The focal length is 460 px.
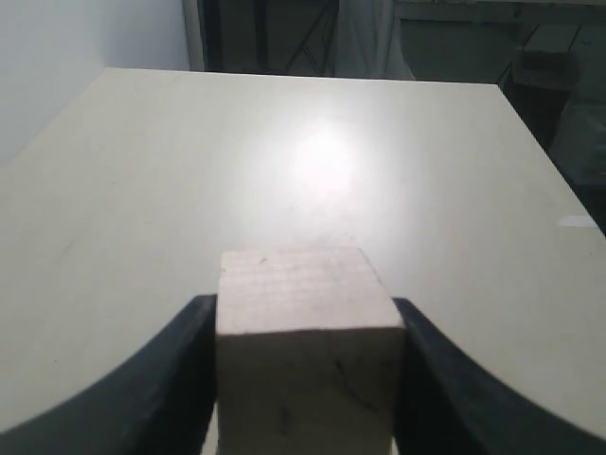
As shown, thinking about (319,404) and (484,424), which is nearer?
(484,424)

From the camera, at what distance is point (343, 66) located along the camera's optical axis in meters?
2.304

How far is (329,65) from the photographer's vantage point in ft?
8.527

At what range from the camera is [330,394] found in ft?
0.336

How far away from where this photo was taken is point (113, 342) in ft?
1.233

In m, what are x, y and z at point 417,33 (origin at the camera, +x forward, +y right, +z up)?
(2.174, 0.537, 0.800)

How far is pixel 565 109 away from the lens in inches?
76.18

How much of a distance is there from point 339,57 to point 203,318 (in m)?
2.377

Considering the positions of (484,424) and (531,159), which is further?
(531,159)

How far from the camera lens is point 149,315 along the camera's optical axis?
1.306 ft

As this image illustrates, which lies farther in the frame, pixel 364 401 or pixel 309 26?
pixel 309 26

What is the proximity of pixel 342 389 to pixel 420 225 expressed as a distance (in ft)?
1.388

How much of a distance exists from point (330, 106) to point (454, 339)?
0.447 m

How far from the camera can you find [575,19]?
5.022ft

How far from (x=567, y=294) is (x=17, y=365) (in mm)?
469

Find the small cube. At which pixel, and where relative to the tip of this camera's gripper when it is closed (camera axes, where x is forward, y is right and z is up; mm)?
(309, 332), offset (-23, 0, 6)

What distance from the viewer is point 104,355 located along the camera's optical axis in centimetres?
36.6

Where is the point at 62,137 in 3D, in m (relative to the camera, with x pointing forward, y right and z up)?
(0.632, -0.321, 0.092)
